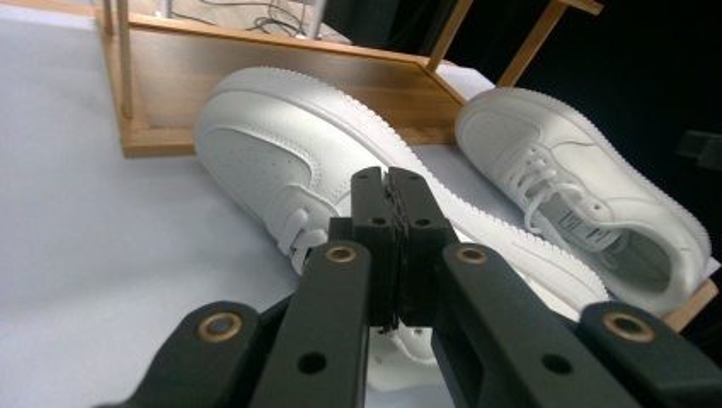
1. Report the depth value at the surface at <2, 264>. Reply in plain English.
The surface at <2, 264> appears at a camera distance of 18.7 centimetres.
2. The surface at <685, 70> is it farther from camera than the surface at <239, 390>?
Yes
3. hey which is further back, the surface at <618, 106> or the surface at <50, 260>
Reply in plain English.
Between the surface at <618, 106> and the surface at <50, 260>, the more distant from the lens is the surface at <618, 106>.
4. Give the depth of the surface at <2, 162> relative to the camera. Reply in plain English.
The camera sees the surface at <2, 162> at a depth of 22.7 centimetres.
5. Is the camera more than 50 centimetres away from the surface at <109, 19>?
No
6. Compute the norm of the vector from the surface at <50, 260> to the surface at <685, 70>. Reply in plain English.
In the real scene, the surface at <50, 260> and the surface at <685, 70> are separated by 137.7 centimetres, point to point.
